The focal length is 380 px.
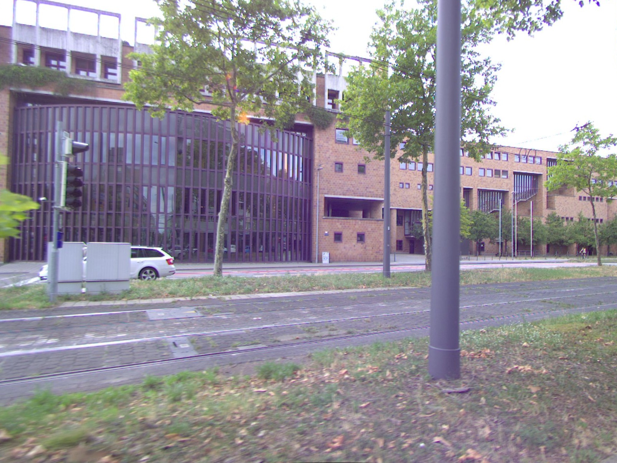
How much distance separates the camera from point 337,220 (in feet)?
122

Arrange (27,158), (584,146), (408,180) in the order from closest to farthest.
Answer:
(584,146)
(27,158)
(408,180)

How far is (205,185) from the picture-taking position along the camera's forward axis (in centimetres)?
3129

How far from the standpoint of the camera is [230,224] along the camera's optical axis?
3596 centimetres

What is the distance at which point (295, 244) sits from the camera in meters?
35.6

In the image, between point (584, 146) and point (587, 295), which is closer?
point (587, 295)

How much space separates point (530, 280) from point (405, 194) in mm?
51649

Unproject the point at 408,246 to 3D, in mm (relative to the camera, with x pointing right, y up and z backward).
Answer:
(19044, -2678, -70525)

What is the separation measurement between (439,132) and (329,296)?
7.80 metres

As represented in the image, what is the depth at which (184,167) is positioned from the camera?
1216 inches

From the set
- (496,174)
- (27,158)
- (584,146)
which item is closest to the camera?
(584,146)

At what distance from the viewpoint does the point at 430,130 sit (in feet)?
12.9

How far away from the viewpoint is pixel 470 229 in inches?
2232

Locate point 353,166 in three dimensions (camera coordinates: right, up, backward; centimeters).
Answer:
(451, 625, -3760)

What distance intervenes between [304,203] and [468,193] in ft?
151

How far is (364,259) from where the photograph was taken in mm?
37604

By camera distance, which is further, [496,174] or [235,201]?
[496,174]

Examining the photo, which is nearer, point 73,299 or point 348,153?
point 73,299

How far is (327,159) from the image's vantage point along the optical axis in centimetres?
3692

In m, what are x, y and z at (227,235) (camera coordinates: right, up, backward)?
(-6.60, -0.34, -31.83)

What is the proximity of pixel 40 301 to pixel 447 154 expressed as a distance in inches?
398

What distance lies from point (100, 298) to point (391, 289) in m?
8.73

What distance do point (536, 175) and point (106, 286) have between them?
8343 centimetres
